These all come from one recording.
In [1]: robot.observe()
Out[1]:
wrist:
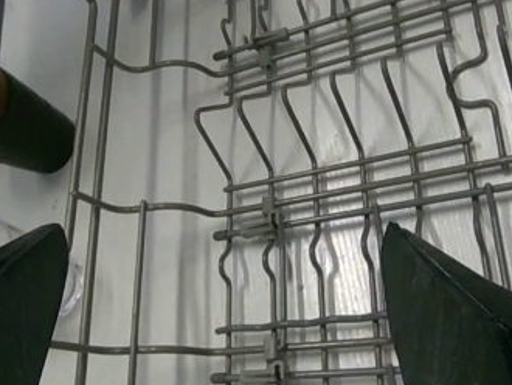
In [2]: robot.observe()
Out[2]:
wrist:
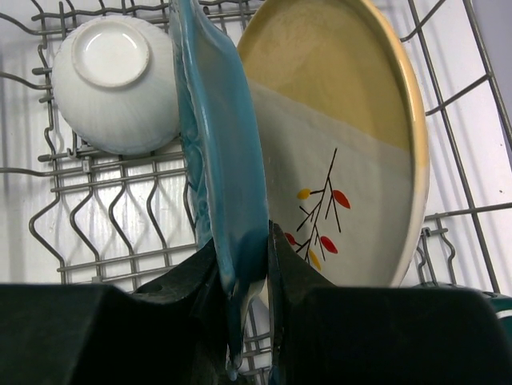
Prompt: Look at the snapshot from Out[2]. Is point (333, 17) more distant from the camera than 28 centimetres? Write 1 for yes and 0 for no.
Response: 0

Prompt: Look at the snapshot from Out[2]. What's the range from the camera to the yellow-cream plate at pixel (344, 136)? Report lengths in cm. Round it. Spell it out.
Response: Fifteen centimetres.

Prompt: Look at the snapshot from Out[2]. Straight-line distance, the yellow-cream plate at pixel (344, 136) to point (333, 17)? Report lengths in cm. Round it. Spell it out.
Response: Six centimetres.

